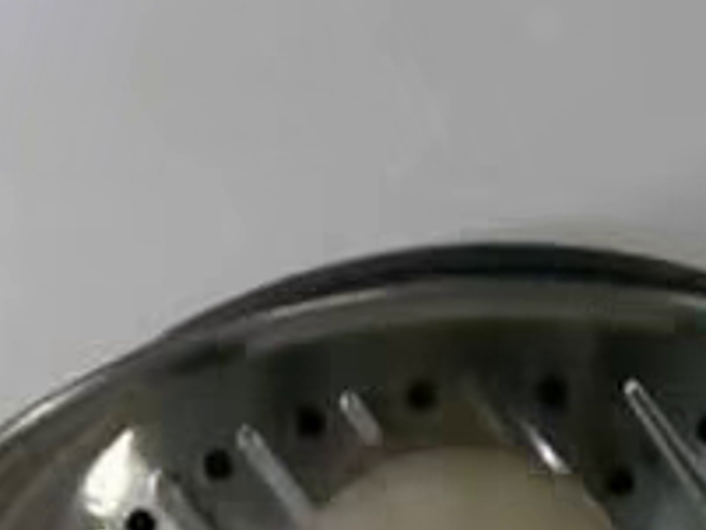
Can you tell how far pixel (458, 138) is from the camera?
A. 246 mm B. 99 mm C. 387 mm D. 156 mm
C
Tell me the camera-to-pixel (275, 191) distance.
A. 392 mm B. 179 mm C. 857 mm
A
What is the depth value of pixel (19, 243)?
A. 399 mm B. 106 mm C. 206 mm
A
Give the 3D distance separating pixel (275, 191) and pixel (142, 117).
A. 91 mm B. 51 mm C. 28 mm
B
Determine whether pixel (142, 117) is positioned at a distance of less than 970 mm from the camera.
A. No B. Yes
B
